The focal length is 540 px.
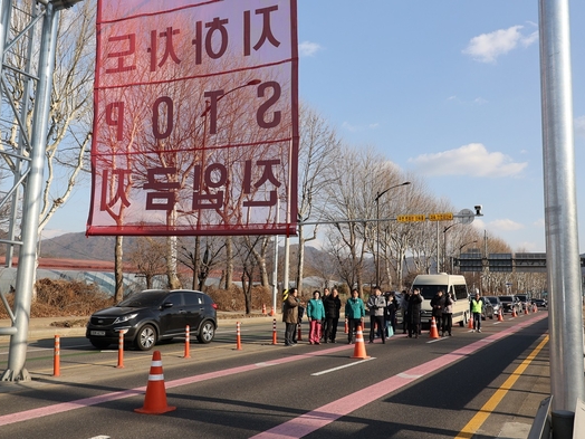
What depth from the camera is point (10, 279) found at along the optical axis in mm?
11309

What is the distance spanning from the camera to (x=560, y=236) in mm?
5323

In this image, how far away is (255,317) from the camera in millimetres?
34317

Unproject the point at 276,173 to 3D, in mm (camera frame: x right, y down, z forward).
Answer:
(-309, -872, 10383)

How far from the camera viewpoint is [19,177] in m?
10.1

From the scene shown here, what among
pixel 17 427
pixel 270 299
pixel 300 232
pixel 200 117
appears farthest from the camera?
pixel 270 299

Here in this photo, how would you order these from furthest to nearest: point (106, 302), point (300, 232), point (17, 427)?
point (300, 232)
point (106, 302)
point (17, 427)

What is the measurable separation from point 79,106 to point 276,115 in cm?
1947

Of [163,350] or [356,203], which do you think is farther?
[356,203]

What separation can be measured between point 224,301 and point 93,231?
32.4 meters

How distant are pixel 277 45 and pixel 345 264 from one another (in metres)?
62.7

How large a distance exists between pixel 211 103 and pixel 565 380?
26.9ft

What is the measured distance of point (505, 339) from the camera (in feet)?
69.5

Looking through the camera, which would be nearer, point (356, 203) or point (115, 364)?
point (115, 364)

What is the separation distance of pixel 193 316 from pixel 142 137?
7.55m

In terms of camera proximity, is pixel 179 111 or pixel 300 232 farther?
pixel 300 232

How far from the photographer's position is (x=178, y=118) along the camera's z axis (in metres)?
11.2

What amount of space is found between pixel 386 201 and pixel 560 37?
4898 cm

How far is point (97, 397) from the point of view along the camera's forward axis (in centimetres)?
847

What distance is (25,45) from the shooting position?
24.4m

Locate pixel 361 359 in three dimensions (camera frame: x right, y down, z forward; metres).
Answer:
(1.75, 3.56, 13.89)

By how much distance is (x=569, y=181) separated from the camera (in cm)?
540

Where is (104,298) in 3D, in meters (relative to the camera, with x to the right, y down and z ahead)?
(-11.24, 4.74, 32.59)
